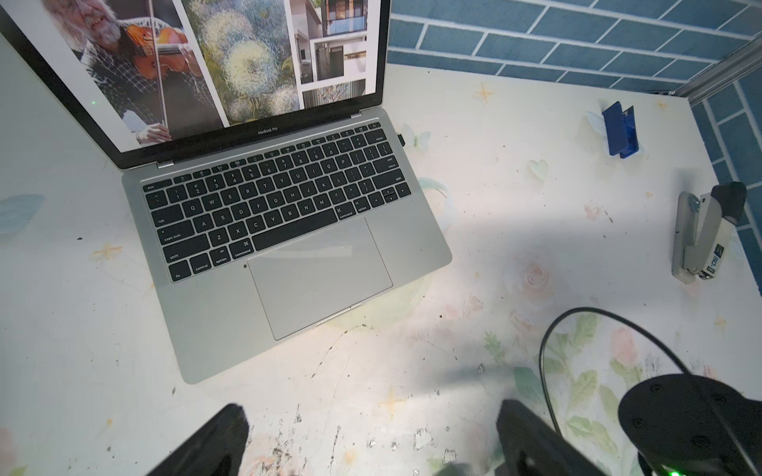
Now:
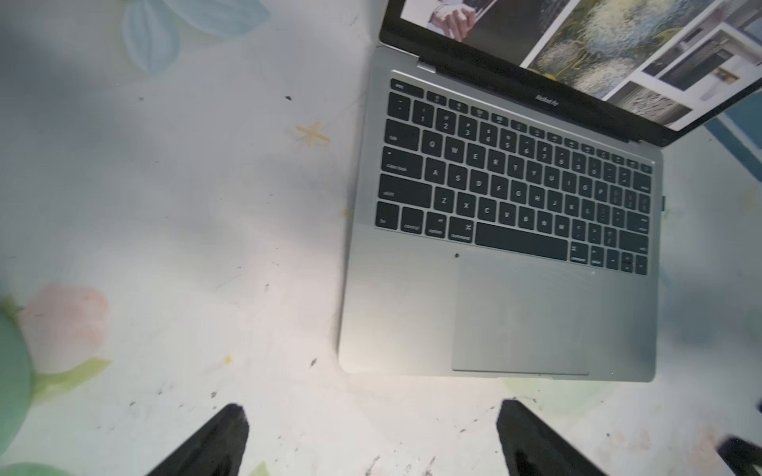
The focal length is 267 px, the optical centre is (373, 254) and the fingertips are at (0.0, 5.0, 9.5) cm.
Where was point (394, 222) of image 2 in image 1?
[187, 272]
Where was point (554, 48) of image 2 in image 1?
[232, 108]
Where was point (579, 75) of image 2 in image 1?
[268, 108]
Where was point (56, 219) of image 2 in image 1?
out of view
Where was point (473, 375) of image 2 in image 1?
[297, 334]
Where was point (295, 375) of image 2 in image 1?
[163, 405]
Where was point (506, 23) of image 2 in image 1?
[186, 116]
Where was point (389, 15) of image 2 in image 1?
[113, 156]
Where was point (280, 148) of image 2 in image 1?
[87, 272]
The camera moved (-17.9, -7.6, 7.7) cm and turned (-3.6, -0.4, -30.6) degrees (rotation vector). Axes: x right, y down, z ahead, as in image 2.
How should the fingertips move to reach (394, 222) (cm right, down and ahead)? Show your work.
Same point in image 1: (187, 272)
Lens distortion: small
Without the rotation = (187, 272) rotated by (3.6, 0.4, 30.6) degrees = (209, 159)
Disparity in x = 209 - 394 = -185 px
Pixels from centre = 209 - 373 = -164 px
Depth = (focal length * move right - pixels from centre * move ahead) / disparity = (267 * (-17.9) - (-164) * 7.7) / (-185) = (-4779.3 - (-1262.8)) / (-185) = -3516.5 / (-185) = 19.0 cm
Right of the camera ~ 1.5 cm
Down from the camera ~ -2.1 cm
From the fingertips = (right, down, depth) - fingertips = (1.5, -2.1, 19.0) - (0.0, 5.0, 9.5) = (1.5, -7.1, 9.5) cm
Is that point where the fingertips would close? no
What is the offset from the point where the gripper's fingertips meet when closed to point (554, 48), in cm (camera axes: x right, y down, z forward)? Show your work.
Same point in image 1: (232, 108)
Lens distortion: small
Without the rotation = (232, 108) rotated by (3.6, 0.4, 30.6) degrees = (330, 32)
Disparity in x = 330 - 554 = -224 px
Pixels from centre = 330 - 373 = -43 px
Depth = (focal length * move right - pixels from centre * move ahead) / disparity = (267 * (-17.9) - (-43) * 7.7) / (-224) = (-4779.3 - (-331.1)) / (-224) = -4448.2 / (-224) = 19.9 cm
Right of the camera ~ 13.5 cm
Down from the camera ~ -14.4 cm
From the fingertips = (right, down, depth) - fingertips = (13.5, -14.4, 19.9) - (0.0, 5.0, 9.5) = (13.5, -19.4, 10.4) cm
Is that point where the fingertips would close? no
